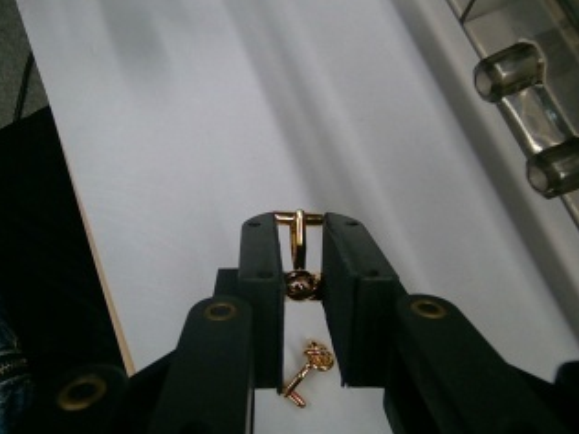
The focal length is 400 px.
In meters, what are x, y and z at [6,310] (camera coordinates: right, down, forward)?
(-0.166, 0.055, 0.222)

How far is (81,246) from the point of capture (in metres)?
0.26

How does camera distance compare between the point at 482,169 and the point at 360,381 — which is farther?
the point at 482,169

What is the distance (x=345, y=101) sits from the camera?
183 millimetres

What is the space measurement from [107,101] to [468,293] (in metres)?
0.18

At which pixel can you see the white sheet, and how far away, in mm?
(180, 136), 182 mm

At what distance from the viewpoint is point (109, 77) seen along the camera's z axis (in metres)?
0.19

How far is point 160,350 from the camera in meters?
0.17

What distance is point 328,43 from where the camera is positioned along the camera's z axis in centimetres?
18.9

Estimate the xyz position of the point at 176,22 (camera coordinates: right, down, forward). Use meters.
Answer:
(-0.055, -0.095, 0.192)

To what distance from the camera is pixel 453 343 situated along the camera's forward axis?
0.06m

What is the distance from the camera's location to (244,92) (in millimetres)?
185

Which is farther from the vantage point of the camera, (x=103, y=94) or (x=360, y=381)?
(x=103, y=94)

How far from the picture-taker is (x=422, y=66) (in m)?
0.19

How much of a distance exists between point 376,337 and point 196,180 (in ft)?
0.41

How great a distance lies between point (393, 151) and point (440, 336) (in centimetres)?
12.6

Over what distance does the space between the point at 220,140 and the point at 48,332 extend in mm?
164

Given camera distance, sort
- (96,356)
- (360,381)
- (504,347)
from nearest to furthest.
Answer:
(360,381), (504,347), (96,356)

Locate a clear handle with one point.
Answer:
(539, 116)
